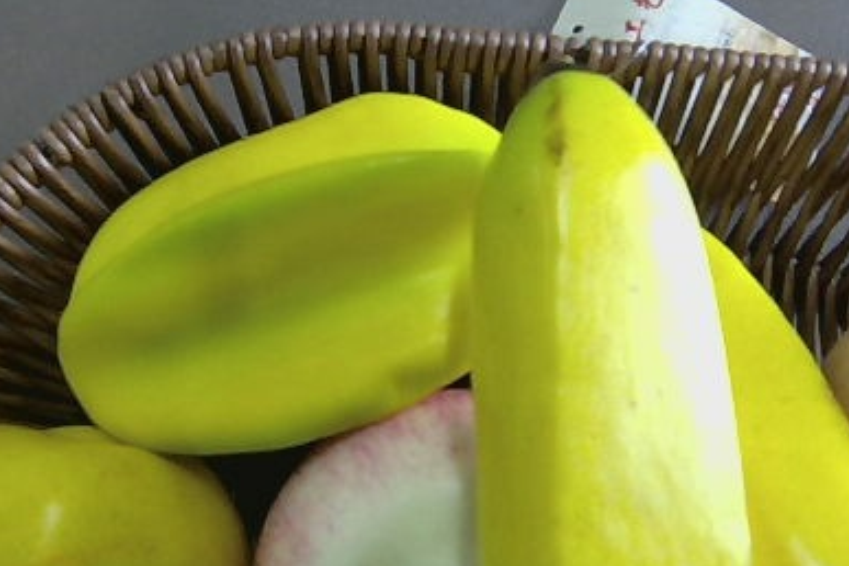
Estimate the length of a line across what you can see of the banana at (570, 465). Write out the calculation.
Actual span ≈ 3.7 cm
Edges: (479, 463), (740, 469)
Span in the image = √((740 - 479)² + (469 - 463)²) = 261 px
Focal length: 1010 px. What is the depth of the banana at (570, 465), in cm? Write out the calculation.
Distance = focal length × actual span / span in the image = 1010 × 3.7 / 261 = 14.3 cm
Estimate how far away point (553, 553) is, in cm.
14.0
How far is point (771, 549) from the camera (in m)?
0.160
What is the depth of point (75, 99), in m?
0.263
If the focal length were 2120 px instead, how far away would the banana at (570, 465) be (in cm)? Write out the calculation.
Distance = focal length × actual span / span in the image = 2120 × 3.7 / 261 = 30.1 cm
